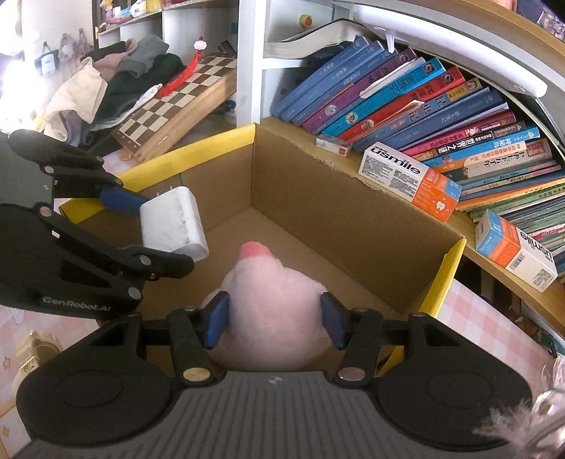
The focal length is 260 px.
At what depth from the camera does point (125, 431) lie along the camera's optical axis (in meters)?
0.034

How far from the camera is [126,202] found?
0.171 m

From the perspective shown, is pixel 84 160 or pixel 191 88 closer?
pixel 84 160

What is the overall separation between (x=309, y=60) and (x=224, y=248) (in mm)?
365

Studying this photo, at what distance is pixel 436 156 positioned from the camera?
0.308 meters

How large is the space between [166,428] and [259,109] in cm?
43.8

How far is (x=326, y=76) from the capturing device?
36.5 centimetres

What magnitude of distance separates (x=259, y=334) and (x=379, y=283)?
0.171m

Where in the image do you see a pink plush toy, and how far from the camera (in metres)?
(272, 300), 0.117 metres

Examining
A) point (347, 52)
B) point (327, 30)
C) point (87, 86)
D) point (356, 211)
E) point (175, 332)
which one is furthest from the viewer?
point (87, 86)

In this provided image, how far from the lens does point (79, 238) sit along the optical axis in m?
0.101

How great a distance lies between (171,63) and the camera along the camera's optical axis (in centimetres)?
50.5

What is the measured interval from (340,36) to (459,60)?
163 mm

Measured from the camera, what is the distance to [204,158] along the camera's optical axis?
24.2 centimetres

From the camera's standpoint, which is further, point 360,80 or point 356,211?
point 360,80

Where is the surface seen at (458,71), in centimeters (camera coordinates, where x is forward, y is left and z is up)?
(22.5, -23.6, 20.8)

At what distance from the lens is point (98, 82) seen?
382mm

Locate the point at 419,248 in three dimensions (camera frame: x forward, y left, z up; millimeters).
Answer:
(192, -119, -11)
